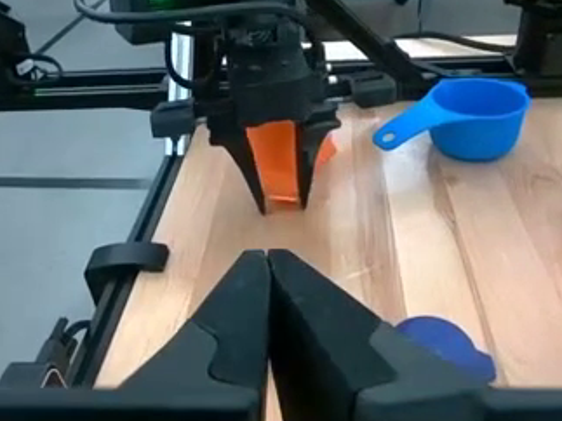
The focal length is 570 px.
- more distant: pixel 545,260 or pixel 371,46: Pixel 371,46.
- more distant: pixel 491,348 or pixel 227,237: Pixel 227,237.
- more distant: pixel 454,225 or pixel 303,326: Pixel 454,225.
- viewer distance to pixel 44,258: 168.7cm.
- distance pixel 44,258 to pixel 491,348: 159.4cm.
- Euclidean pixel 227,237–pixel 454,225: 16.9cm.
